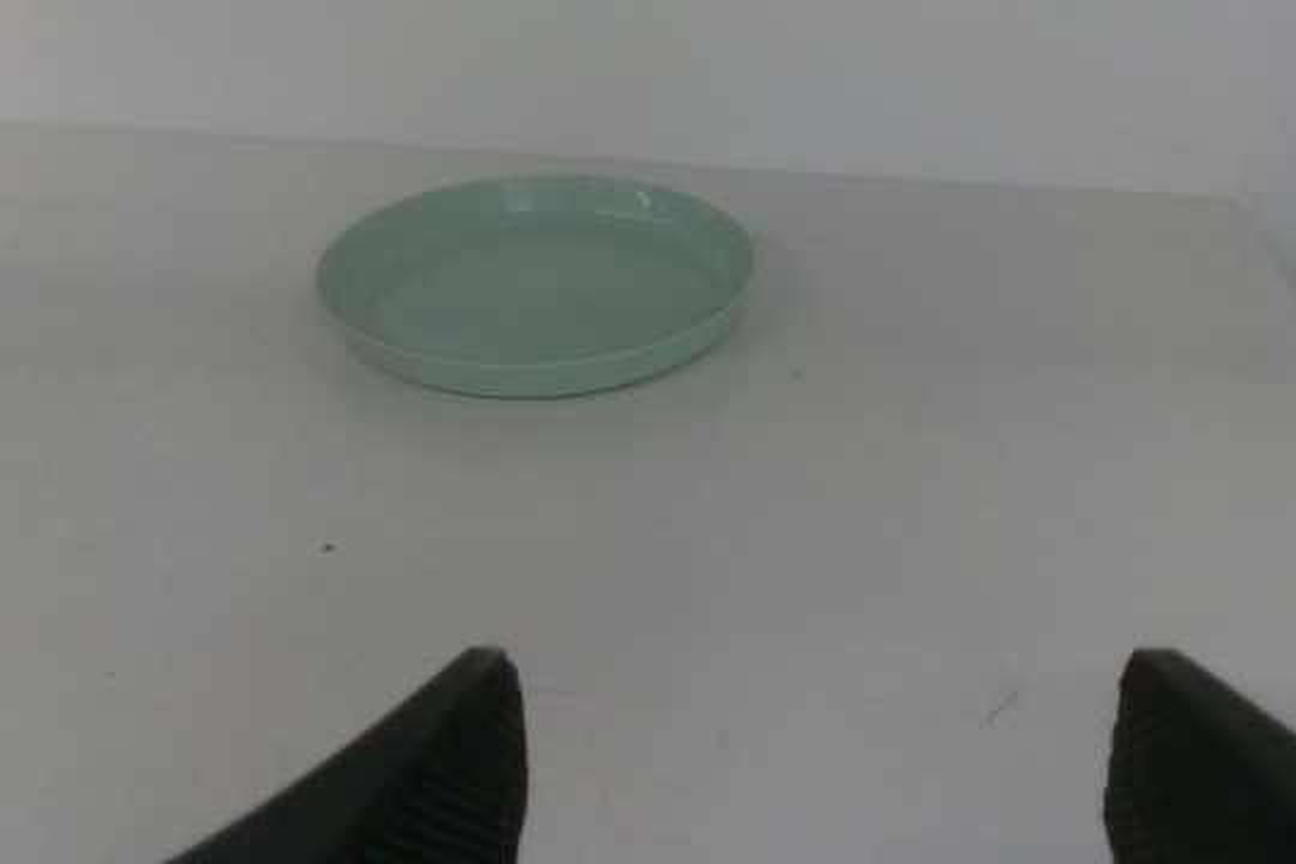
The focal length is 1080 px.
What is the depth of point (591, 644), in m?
0.315
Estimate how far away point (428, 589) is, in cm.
33.0
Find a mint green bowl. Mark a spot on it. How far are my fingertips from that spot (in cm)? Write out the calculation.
Where the fingertips would meet: at (829, 719), depth ≈ 11.9 cm
Mint green bowl: at (519, 286), depth ≈ 48.5 cm
Forward = object depth − fingertip depth = 48.5 − 11.9 = 36.6 cm
Right of the fingertips ≈ -11.8 cm
Down from the fingertips ≈ -9.5 cm
Straight-line distance = √(forward² + right² + down²) = √(36.6² + (-11.8)² + (-9.5)²) = 39.6 cm
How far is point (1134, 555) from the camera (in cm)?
35.5
